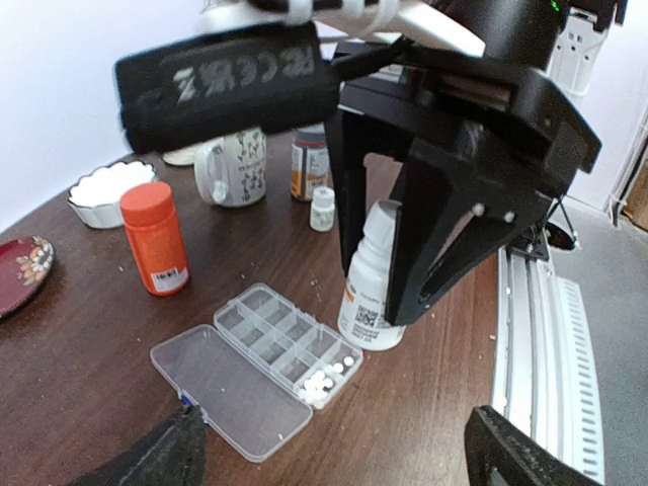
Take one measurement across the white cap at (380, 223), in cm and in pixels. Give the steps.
True size ≈ 1.8 cm
Edge pixels: (376, 246), (384, 201)
Size in the image = √((384 − 376)² + (246 − 201)²) = 46 px
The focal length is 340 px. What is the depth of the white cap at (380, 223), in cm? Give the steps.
Distance = focal length × true size ÷ size in the image = 340 × 1.8 ÷ 46 = 13.3 cm
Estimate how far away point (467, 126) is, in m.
0.076
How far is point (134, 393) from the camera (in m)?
0.236
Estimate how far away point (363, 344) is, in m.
0.152
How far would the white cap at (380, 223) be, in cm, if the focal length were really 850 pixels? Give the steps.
Distance = focal length × true size ÷ size in the image = 850 × 1.8 ÷ 46 = 33.3 cm
